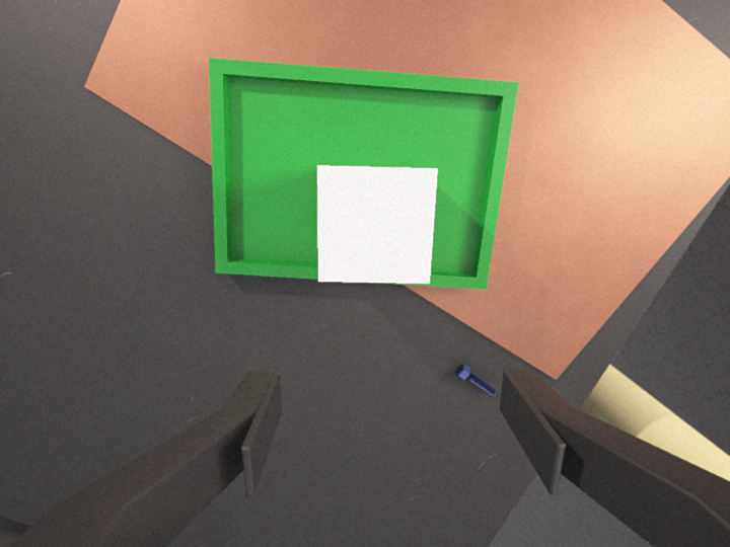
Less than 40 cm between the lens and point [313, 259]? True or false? True.
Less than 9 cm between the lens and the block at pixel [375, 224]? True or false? False.
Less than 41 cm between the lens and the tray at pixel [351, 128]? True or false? True.
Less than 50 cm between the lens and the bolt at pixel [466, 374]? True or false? True.
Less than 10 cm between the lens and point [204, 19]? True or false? False.
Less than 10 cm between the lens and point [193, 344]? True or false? False.
